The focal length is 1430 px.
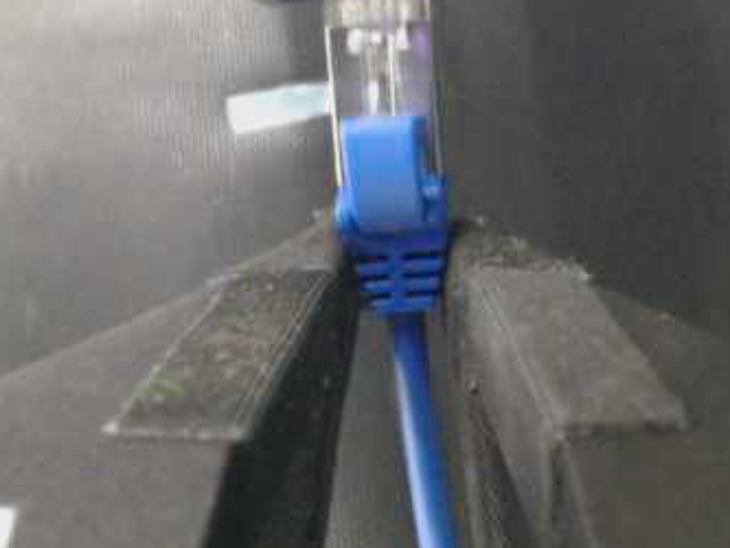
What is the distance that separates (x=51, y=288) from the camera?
0.23 metres

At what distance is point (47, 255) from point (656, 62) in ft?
0.33

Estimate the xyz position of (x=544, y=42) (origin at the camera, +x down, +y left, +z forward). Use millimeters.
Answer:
(-36, -28, 220)

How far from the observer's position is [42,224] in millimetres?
228

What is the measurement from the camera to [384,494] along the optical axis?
8.48 inches

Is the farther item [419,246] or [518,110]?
[518,110]

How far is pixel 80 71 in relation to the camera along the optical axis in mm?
231

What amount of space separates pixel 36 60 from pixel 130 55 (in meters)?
0.02

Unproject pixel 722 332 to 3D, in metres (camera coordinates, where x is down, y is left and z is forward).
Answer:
(0.009, -0.053, 0.212)

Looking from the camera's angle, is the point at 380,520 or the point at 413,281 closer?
the point at 413,281

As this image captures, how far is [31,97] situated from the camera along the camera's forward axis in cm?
23.1

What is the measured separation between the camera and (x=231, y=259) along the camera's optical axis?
8.79 inches

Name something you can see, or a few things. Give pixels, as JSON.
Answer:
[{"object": "clear plug", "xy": [391, 80]}]

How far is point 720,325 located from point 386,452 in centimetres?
5.3

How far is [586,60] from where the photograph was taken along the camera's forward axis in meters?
0.22

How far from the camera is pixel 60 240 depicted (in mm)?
228

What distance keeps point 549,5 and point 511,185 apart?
0.096 ft
